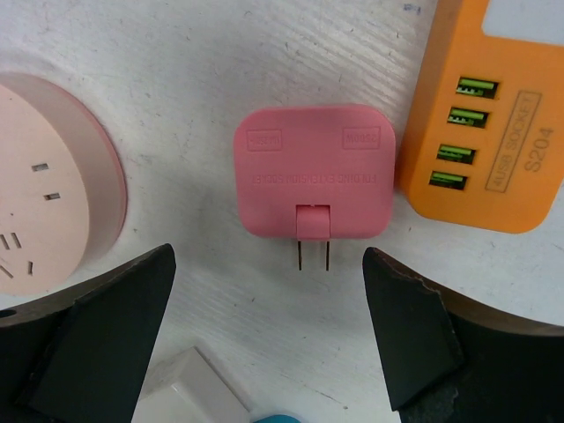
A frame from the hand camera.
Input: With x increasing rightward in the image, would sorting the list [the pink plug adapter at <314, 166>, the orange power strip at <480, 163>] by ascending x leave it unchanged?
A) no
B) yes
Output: B
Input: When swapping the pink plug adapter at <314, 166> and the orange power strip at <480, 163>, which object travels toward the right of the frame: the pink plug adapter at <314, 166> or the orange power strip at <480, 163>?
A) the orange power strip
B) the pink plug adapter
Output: B
